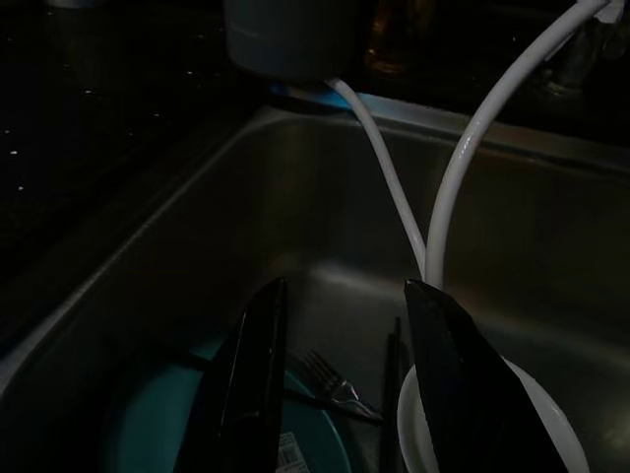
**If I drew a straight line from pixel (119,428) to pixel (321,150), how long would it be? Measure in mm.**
259 mm.

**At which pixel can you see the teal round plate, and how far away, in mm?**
(321,443), 292 mm

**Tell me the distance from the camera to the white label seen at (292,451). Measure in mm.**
265 mm.

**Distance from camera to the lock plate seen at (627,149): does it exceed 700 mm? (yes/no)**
I can't spot any lock plate.

